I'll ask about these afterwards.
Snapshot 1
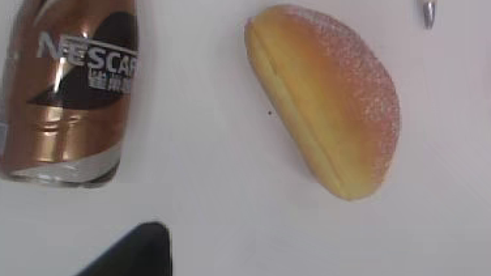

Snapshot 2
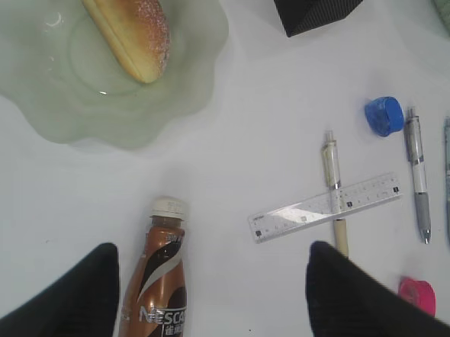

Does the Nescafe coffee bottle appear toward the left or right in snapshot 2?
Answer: left
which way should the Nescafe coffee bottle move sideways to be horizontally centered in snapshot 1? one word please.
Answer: right
